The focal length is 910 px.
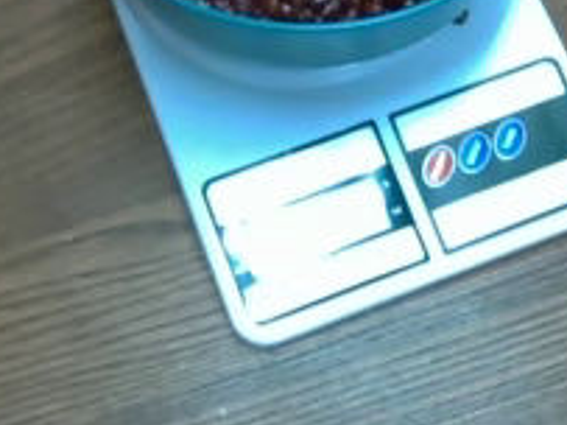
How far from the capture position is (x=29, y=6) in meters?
0.378

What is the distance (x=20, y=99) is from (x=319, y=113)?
0.121 m

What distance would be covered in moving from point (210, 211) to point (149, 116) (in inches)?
2.22

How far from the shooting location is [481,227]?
32.6 centimetres

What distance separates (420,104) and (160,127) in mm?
95

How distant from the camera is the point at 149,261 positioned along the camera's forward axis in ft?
1.128

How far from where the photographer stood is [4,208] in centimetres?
35.2

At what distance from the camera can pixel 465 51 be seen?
0.338 meters

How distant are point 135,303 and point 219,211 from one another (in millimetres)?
48

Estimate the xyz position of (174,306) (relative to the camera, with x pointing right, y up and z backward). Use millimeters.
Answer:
(-40, -35, -338)

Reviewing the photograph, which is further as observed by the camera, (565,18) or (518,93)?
(565,18)

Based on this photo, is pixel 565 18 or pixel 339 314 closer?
pixel 339 314

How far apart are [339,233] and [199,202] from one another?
51mm

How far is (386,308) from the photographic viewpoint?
13.15 inches

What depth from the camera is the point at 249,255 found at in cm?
32.4

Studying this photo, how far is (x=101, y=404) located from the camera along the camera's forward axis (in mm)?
329

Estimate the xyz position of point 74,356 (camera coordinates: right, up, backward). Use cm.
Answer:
(-7.5, -5.2, -33.4)

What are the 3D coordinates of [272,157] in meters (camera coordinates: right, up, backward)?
(-0.003, 0.019, -0.331)

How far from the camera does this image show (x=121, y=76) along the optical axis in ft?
1.204

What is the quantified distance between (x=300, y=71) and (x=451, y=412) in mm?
132

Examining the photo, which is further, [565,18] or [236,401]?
[565,18]
